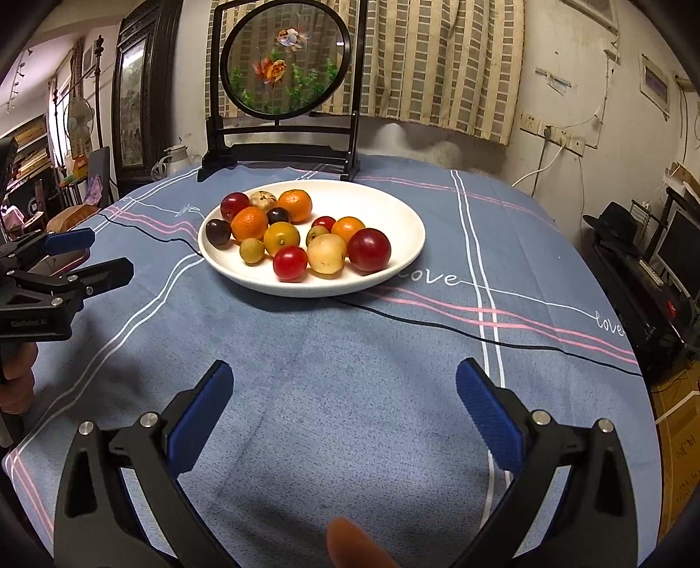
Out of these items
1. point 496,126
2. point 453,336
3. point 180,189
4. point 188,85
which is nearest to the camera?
point 453,336

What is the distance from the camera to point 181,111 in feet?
3.773

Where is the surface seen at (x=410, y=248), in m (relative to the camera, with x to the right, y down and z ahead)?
(0.065, -0.037, 0.267)

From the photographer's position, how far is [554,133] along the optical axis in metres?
0.745

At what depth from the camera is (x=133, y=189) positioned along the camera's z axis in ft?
4.275

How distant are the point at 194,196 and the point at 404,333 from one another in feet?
1.457

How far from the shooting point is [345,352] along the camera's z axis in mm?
189

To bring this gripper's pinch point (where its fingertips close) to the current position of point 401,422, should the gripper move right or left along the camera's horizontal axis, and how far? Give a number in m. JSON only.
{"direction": "right", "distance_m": 0.033}

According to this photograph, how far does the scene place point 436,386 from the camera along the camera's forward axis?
169mm

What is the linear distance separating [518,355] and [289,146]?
55.9cm

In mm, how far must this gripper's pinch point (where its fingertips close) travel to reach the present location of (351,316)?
89

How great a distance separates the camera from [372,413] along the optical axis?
154 millimetres

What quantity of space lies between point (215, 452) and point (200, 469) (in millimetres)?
16

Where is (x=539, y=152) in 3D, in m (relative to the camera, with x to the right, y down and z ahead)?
(0.817, -0.566, 0.819)

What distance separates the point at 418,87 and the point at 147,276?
40.99 inches

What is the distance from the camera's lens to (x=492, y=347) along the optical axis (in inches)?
7.54

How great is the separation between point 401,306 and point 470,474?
0.149 m

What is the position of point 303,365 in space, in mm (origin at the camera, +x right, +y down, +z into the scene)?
(-30, 56, 180)

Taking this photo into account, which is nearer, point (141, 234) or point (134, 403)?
point (134, 403)

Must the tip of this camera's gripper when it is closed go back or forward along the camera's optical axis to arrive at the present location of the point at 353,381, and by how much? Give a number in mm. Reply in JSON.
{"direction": "forward", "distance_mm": 42}

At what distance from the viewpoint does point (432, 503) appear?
107mm

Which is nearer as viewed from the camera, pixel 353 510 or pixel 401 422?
pixel 353 510

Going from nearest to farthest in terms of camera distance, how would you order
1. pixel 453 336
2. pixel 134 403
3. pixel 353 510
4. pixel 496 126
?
pixel 353 510 → pixel 134 403 → pixel 453 336 → pixel 496 126

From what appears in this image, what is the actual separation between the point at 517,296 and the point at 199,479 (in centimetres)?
31.1

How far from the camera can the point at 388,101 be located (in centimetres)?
90.9

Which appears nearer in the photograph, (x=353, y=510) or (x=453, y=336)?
(x=353, y=510)

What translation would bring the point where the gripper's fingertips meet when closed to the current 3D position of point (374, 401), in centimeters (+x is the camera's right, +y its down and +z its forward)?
(1.7, 3.8, 3.2)
